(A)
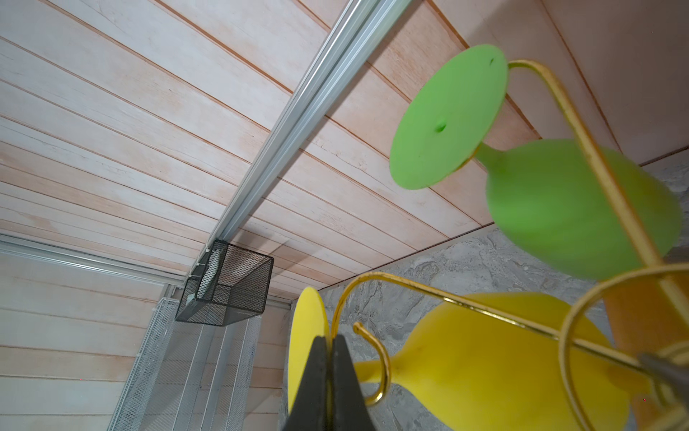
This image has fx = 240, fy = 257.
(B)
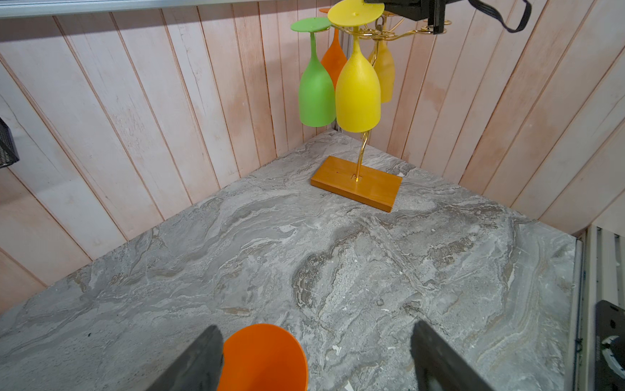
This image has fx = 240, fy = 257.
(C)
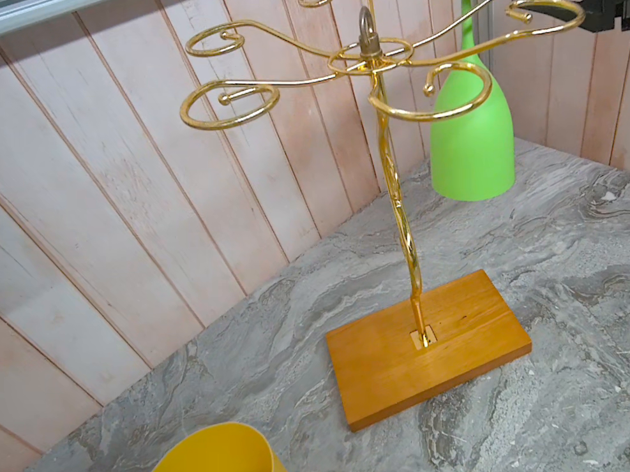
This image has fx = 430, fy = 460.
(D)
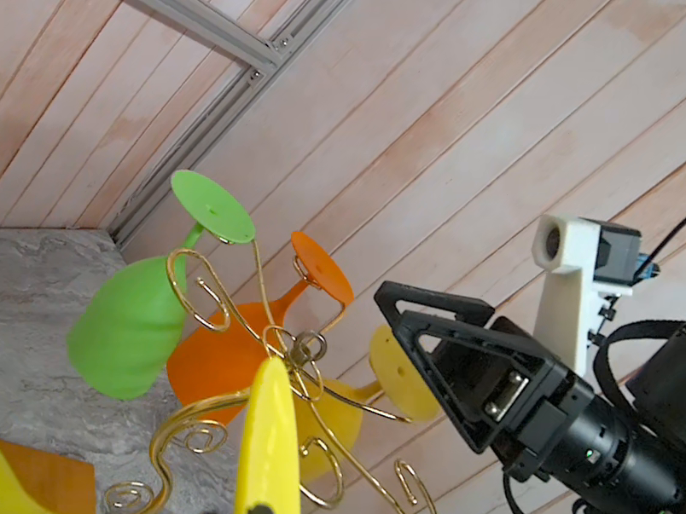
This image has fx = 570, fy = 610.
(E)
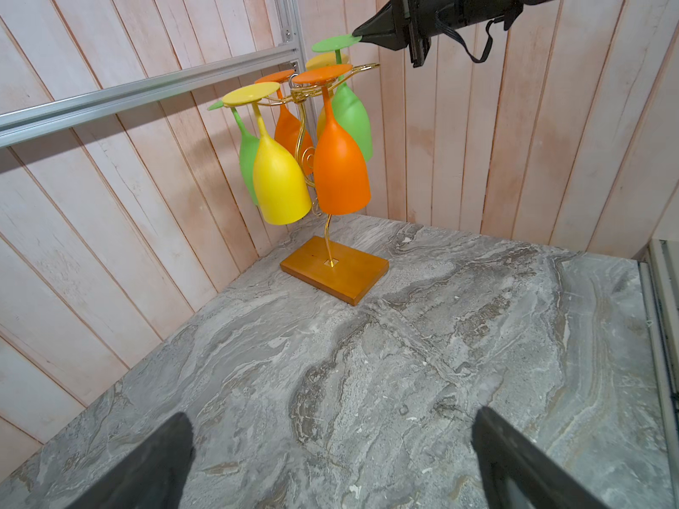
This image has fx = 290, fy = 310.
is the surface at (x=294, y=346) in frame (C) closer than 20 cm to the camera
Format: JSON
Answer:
{"result": false}
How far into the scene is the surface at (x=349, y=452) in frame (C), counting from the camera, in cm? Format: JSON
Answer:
{"result_cm": 43.3}
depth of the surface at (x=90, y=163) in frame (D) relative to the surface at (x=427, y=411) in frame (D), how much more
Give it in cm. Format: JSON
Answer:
{"result_cm": 26.9}
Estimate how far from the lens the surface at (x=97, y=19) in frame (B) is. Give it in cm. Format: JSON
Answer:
{"result_cm": 37.2}
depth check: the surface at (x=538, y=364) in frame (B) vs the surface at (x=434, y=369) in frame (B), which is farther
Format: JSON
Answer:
{"result": "surface at (x=538, y=364) in frame (B)"}
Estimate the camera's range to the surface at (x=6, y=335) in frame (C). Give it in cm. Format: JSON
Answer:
{"result_cm": 53.6}
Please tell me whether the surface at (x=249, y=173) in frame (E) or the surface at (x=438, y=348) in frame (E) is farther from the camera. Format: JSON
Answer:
{"result": "surface at (x=249, y=173) in frame (E)"}
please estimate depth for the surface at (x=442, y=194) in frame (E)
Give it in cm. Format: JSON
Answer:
{"result_cm": 71.4}
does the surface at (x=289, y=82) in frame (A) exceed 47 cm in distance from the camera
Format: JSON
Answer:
{"result": false}
